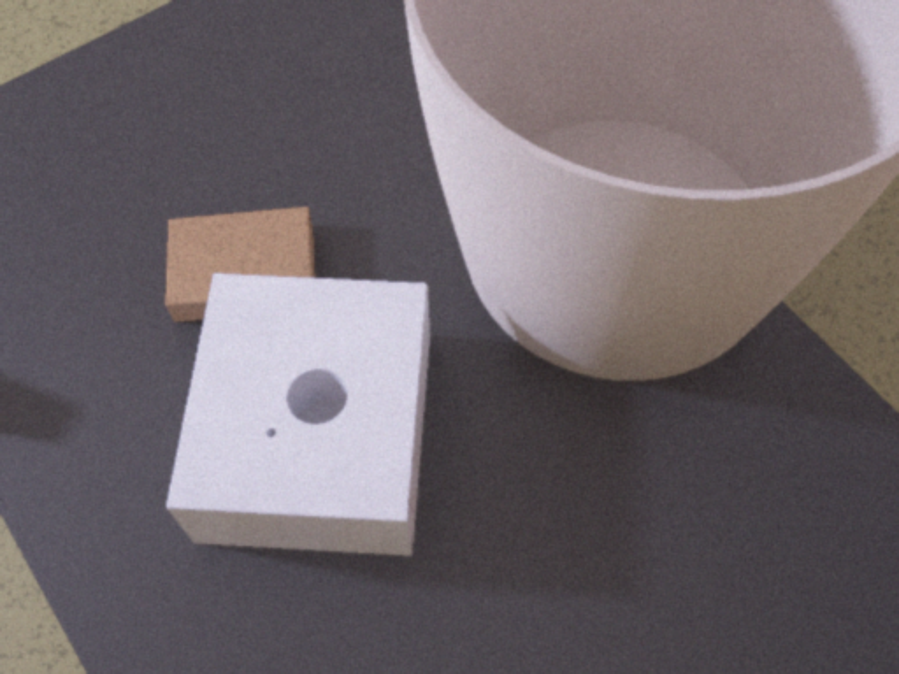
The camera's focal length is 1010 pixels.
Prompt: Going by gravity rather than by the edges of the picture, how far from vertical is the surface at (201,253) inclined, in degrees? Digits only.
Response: 90

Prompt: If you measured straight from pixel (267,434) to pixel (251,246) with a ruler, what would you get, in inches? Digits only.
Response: 5.4

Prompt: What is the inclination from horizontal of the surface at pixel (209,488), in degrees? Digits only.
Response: 0

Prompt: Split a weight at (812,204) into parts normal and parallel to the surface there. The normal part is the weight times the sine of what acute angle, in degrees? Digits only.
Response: 3

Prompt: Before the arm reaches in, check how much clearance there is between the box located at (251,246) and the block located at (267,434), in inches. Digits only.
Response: 0.2

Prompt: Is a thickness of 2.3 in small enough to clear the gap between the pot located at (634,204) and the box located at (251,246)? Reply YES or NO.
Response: YES

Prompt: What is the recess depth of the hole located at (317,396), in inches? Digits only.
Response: 1.4

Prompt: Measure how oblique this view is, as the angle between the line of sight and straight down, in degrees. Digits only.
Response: 28

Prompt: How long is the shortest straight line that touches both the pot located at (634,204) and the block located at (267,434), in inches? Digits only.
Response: 1.0

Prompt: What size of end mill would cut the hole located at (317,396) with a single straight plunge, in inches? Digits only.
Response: 1.2

